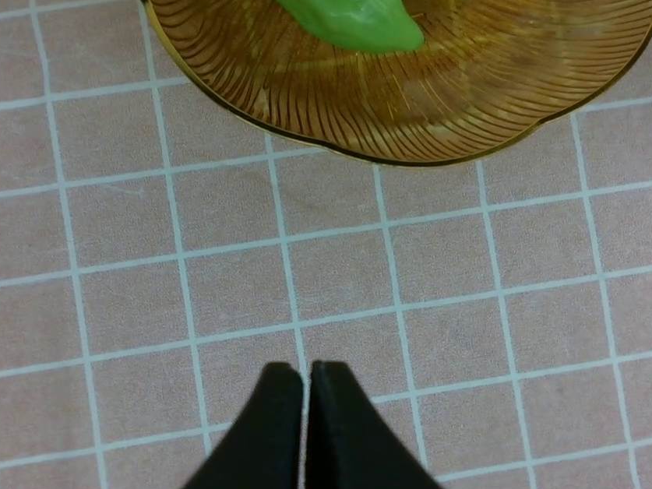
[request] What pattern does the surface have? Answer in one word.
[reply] Grid
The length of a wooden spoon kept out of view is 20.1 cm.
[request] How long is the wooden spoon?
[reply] The wooden spoon is 20.1 cm long.
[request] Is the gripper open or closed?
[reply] Closed, or very nearly so
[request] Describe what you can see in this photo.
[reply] A see-through amber dish with a ridged, wavy-edged design sits at the top of the view, with a shiny green object in it. Below it is a greyish-beige surface crossed by pale blue lines. Two dark gripper fingers reach in from the bottom edge.
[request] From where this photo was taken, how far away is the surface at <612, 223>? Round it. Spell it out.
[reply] thirteen inches
